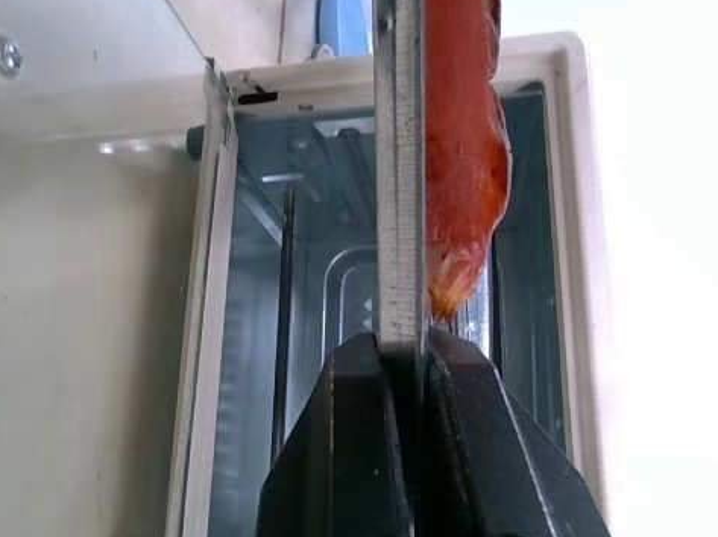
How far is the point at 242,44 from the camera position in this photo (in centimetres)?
42.5

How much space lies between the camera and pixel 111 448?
0.239 m

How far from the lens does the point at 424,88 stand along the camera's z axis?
0.080m

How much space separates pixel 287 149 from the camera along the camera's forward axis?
29.5cm

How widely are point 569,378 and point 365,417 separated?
170 mm

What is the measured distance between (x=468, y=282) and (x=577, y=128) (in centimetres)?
17.6

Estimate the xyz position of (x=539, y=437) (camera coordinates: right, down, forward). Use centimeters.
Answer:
(2.0, 1.9, 6.8)

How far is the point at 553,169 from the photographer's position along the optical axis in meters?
0.241

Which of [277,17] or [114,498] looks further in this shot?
[277,17]

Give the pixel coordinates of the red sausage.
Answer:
(465, 119)

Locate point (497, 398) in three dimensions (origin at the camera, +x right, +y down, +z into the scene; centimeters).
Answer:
(1.7, 1.6, 7.2)

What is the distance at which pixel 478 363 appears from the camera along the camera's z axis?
3.12 inches

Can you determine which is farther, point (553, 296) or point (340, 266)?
point (340, 266)

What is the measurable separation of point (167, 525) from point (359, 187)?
20.2 centimetres

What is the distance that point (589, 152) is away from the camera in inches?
9.29

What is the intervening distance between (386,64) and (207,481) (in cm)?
19.0

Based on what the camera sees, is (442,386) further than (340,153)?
No

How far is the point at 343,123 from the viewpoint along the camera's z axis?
27.8cm
